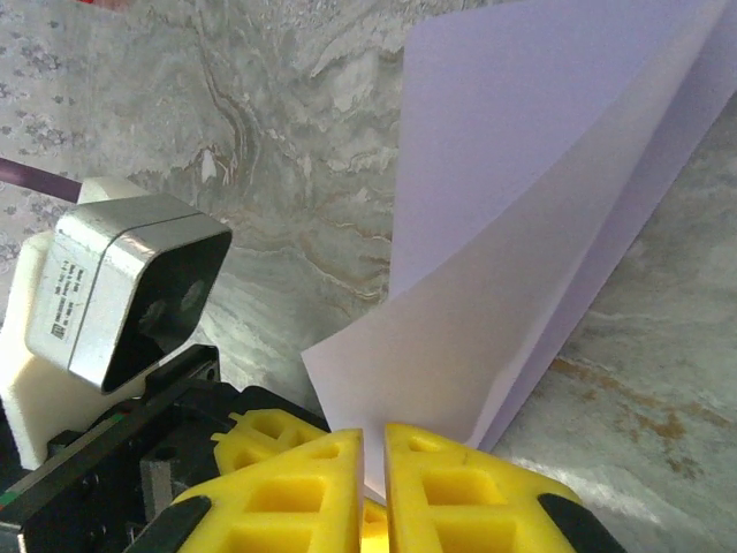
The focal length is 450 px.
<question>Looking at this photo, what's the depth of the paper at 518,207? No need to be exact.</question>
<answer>Around 11 centimeters.</answer>
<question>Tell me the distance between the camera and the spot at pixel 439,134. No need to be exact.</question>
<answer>Around 12 centimeters.</answer>
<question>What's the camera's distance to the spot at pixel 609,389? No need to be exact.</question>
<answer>Around 9 centimeters.</answer>
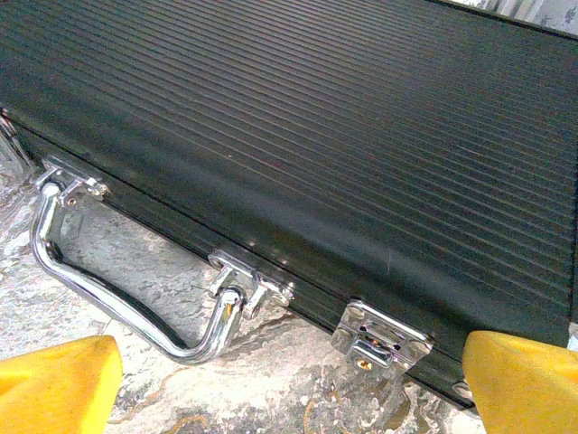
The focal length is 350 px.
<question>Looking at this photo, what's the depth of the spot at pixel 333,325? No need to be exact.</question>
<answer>Around 13 centimeters.</answer>
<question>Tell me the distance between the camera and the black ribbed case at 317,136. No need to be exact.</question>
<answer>Around 13 centimeters.</answer>
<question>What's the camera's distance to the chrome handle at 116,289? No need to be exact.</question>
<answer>Around 15 centimeters.</answer>
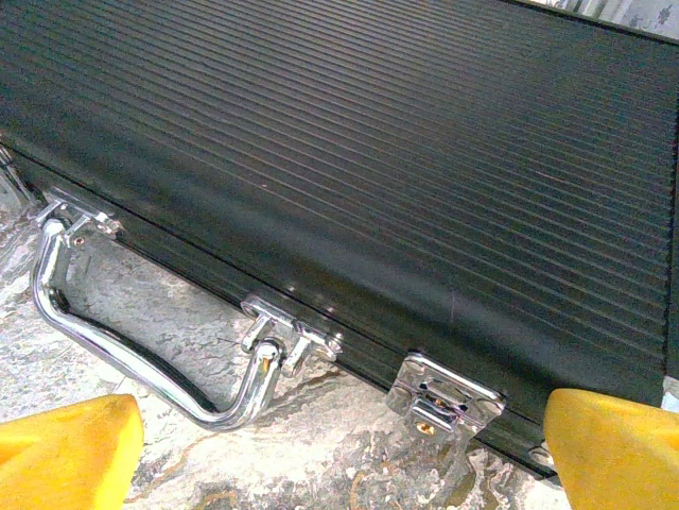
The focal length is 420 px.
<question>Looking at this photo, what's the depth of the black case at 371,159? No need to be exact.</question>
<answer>Around 13 centimeters.</answer>
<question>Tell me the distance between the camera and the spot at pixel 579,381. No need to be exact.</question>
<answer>Around 9 centimeters.</answer>
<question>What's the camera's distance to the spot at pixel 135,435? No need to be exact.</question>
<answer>Around 9 centimeters.</answer>
